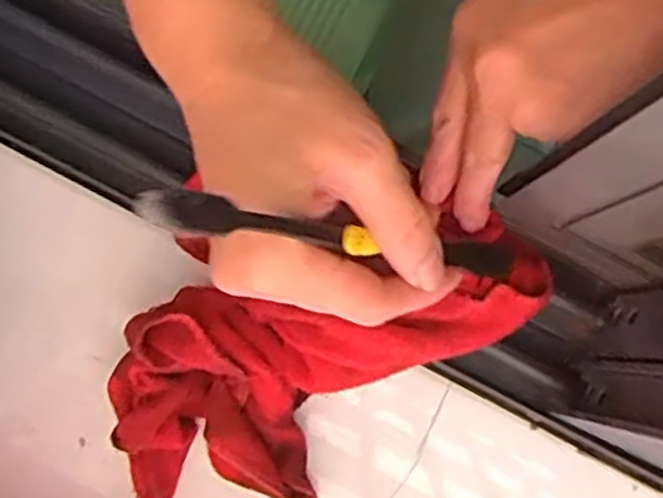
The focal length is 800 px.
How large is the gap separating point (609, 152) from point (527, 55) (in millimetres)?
62

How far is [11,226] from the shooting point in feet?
1.358

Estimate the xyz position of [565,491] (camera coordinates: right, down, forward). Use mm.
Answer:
(320, 331, 1106)

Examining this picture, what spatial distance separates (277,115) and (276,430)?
17.6 cm

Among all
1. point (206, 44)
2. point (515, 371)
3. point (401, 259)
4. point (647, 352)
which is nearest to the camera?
point (206, 44)

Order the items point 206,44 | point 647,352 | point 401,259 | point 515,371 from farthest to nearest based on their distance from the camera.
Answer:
point 515,371, point 647,352, point 401,259, point 206,44

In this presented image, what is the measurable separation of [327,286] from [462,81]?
0.106 metres

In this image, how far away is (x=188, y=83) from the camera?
271 millimetres

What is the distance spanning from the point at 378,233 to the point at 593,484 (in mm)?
960

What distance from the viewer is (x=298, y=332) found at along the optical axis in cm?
34.6

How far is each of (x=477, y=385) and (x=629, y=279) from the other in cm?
10.2

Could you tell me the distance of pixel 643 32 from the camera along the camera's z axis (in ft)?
0.914

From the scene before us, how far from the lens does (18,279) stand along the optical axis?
0.413 meters

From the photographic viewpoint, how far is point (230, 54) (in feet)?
0.840

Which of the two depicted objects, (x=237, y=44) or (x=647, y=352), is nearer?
(x=237, y=44)

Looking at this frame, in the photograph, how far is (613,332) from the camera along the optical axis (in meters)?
0.357

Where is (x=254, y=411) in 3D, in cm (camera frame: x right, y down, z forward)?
(-3.6, 7.6, 37.1)

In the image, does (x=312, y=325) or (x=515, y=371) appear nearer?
(x=312, y=325)

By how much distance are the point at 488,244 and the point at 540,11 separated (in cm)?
12.0

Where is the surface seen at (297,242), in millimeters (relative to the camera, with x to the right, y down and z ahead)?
(-11, -2, 255)

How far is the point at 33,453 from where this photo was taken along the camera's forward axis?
39.8cm

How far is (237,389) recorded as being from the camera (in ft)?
1.198

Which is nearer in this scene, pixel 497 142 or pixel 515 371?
pixel 497 142
